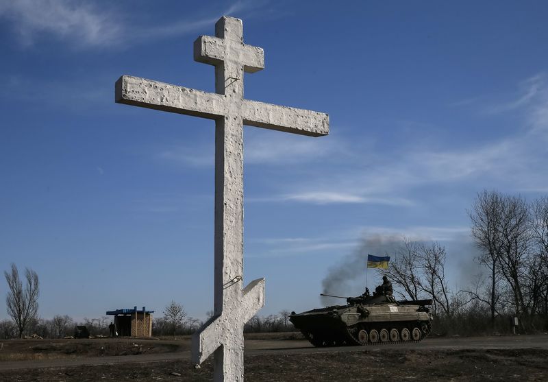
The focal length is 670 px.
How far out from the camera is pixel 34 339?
30.8 metres

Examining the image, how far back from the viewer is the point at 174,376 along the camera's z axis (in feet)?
33.7

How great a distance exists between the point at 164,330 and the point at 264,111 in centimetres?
4515

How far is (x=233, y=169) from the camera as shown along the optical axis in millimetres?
4770

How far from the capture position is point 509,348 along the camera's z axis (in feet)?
49.8

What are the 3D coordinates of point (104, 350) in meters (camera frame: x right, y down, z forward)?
(-5.85, 5.51, 23.16)

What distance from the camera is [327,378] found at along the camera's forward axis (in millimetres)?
9992

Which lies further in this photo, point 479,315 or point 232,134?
point 479,315

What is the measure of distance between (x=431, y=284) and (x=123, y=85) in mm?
38909

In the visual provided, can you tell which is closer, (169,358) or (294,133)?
(294,133)

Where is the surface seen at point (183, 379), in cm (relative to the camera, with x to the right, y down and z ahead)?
(-133, 279, 993)

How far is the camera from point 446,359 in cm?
1299

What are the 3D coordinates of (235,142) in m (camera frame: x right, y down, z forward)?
(-0.28, -0.35, 4.84)

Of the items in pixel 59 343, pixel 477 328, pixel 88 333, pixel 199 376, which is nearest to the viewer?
pixel 199 376

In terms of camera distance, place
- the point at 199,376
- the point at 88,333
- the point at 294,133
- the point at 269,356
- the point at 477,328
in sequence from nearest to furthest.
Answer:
1. the point at 294,133
2. the point at 199,376
3. the point at 269,356
4. the point at 477,328
5. the point at 88,333

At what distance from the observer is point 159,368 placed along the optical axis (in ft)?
36.2

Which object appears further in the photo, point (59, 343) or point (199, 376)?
point (59, 343)

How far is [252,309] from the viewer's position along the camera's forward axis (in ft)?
15.7

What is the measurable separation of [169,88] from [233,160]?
2.19 feet

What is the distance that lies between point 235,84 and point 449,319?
3265cm

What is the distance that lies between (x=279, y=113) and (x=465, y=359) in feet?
30.5

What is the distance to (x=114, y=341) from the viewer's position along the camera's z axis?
2545cm

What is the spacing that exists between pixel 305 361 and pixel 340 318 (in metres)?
8.44
